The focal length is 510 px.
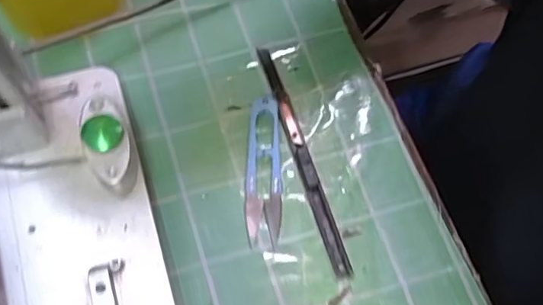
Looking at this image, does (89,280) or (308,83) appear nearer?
(89,280)

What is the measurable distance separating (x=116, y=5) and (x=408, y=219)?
27.3 cm

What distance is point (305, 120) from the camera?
363mm

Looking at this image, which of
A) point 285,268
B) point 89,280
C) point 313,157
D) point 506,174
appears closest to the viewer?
point 89,280

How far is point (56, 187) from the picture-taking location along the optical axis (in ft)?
1.00

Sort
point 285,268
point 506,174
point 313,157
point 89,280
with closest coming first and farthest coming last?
point 89,280 → point 285,268 → point 313,157 → point 506,174

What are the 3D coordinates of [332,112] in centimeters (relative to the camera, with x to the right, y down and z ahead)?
(4.2, -2.8, 36.6)

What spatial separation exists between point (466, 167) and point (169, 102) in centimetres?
26.1

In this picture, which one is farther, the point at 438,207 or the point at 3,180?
the point at 438,207

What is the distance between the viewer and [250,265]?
0.31 metres

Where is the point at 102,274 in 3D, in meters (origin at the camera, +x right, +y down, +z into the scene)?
(-0.096, 0.069, 0.277)

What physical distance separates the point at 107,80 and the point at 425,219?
0.759ft

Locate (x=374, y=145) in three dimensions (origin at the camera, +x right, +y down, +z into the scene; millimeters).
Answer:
(71, -4, 359)

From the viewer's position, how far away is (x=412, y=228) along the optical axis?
33.6 cm

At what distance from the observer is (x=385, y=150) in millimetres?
358

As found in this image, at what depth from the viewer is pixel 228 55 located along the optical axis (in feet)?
1.24

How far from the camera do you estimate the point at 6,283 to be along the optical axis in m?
0.28

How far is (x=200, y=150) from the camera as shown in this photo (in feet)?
1.13

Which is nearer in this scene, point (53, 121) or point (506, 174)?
point (53, 121)

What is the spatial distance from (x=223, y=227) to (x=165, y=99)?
10.3 centimetres

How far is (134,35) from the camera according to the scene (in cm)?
37.6

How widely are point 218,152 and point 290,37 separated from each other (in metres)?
0.11
